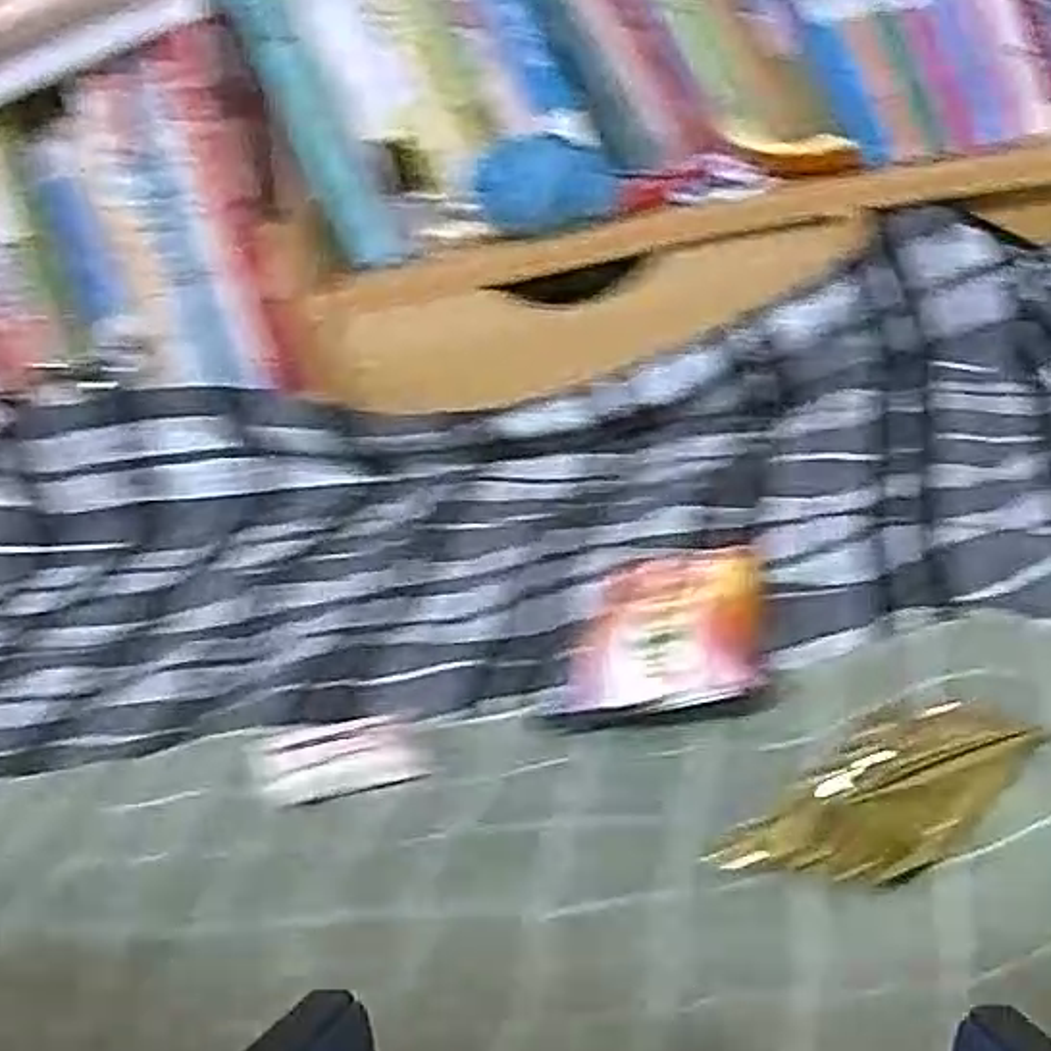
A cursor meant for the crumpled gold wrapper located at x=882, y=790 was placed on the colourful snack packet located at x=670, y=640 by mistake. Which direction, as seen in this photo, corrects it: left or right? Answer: right
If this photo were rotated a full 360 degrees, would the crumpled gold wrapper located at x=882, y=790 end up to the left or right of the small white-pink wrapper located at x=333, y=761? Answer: right
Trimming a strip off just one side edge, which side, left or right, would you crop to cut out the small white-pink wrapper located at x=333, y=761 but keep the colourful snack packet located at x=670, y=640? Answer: left
